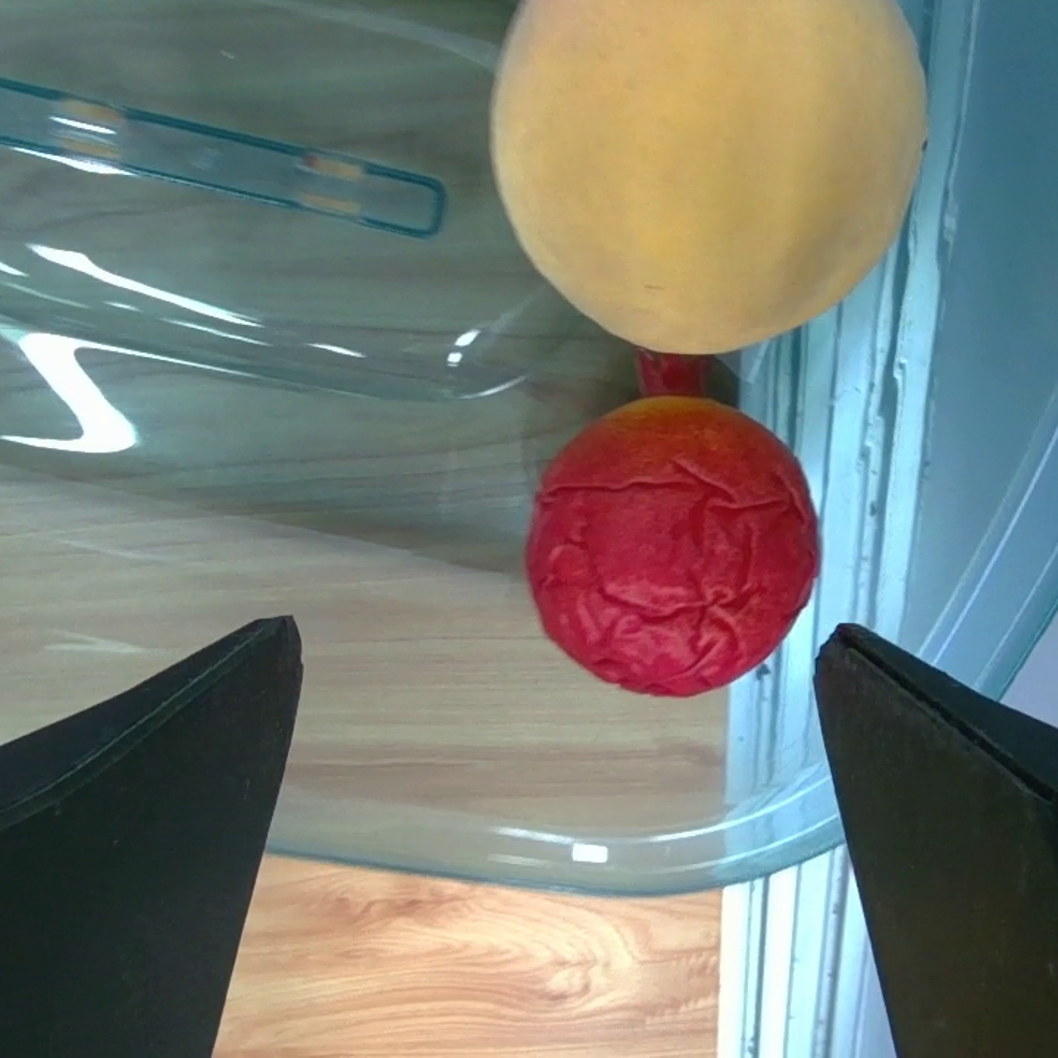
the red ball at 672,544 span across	62 mm
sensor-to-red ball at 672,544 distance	192 mm
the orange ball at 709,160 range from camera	151 mm
